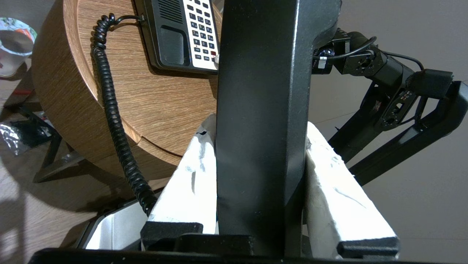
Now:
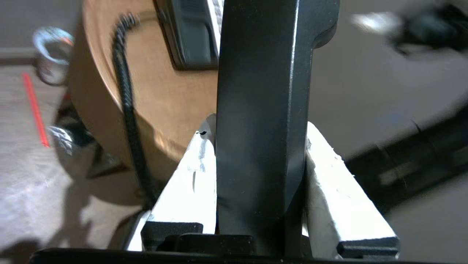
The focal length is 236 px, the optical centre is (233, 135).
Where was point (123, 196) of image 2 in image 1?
[77, 202]
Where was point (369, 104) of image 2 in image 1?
[322, 119]
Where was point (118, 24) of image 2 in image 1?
[99, 21]
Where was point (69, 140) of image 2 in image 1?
[17, 139]
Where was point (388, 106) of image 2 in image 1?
[338, 122]
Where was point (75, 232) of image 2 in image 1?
[19, 241]
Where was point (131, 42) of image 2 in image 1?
[109, 40]
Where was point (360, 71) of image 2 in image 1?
[315, 89]
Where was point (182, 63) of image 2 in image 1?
[158, 64]
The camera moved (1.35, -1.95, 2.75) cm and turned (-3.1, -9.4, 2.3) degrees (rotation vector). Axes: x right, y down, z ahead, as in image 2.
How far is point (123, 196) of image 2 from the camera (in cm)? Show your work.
Same point in image 1: (77, 202)
Lens distortion: small
Corrected for the turn = (77, 202) rotated by (3.1, 9.4, -2.3) degrees = (131, 188)
Shift in x = 131 - 123 = 8 px, too small to triangulate
Depth ≈ 81.2 cm
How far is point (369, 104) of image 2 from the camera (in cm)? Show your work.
Same point in image 1: (322, 119)
Lens distortion: small
Corrected for the turn = (322, 119) rotated by (3.1, 9.4, -2.3) degrees = (369, 100)
Shift in y = 100 - 104 = -4 px, too small to triangulate
Depth ≈ 86.1 cm
